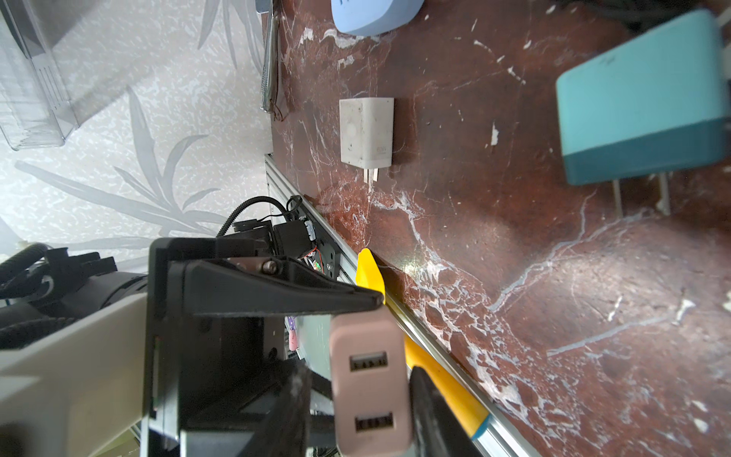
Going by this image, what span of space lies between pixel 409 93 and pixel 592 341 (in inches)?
7.81

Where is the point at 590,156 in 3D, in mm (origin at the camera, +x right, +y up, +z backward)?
(95, 28, -104)

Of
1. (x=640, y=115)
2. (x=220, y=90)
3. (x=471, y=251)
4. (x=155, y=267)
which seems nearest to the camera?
(x=640, y=115)

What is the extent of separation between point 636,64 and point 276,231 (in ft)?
1.375

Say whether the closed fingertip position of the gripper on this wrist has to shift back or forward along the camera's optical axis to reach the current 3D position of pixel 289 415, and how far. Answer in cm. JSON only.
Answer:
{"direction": "back", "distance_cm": 2.5}

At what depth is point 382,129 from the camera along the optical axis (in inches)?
9.02

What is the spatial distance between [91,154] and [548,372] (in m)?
0.767

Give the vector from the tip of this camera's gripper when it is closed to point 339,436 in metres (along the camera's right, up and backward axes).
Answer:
(-0.006, -0.010, 0.014)

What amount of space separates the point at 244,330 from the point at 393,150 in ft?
0.615

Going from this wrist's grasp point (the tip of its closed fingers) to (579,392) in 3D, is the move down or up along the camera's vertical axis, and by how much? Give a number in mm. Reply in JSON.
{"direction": "down", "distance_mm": 38}

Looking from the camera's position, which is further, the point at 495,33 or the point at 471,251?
the point at 471,251

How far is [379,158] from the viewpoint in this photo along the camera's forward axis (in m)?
0.237

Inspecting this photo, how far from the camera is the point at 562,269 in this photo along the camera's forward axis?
0.475 ft

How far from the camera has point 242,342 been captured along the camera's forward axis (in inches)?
5.51

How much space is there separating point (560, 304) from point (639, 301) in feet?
0.110

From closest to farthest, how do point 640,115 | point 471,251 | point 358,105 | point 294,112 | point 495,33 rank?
point 640,115 → point 495,33 → point 471,251 → point 358,105 → point 294,112

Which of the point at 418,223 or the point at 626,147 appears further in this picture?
the point at 418,223

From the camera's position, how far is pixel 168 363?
10.8 cm

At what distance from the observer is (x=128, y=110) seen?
0.507 metres

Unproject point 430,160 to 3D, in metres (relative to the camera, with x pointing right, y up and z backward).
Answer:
(0.060, 0.053, -0.209)

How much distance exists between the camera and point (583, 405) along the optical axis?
0.150 meters

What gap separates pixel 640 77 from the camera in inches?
3.51

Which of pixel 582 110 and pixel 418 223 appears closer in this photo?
pixel 582 110

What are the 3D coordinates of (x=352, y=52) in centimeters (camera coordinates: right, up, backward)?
(-0.4, 17.2, -26.7)

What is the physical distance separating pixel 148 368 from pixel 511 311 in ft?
0.685

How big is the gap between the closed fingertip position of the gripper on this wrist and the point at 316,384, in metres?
0.051

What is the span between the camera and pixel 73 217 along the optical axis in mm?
537
